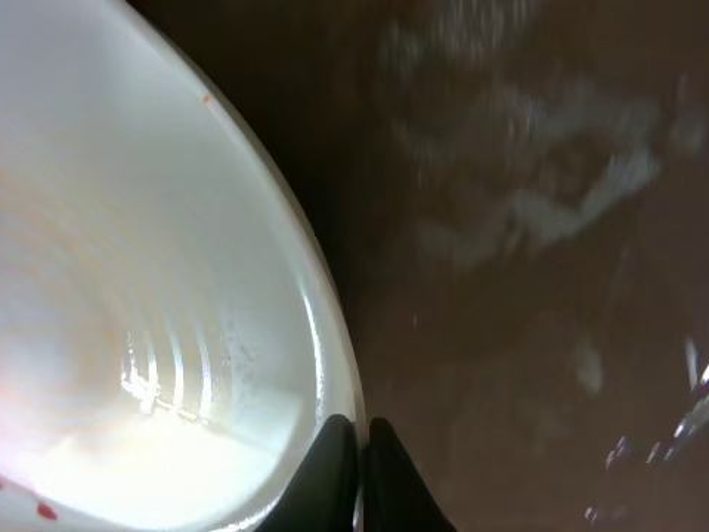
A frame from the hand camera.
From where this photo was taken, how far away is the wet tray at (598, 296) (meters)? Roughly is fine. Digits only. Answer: 0.09
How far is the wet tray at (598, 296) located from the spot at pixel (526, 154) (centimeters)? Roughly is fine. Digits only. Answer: 3
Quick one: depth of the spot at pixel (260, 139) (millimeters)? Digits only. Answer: 91
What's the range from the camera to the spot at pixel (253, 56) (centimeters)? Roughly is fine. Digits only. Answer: 8
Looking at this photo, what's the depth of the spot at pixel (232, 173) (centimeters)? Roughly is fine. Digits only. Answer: 9
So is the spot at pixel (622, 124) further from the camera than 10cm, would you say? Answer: No.
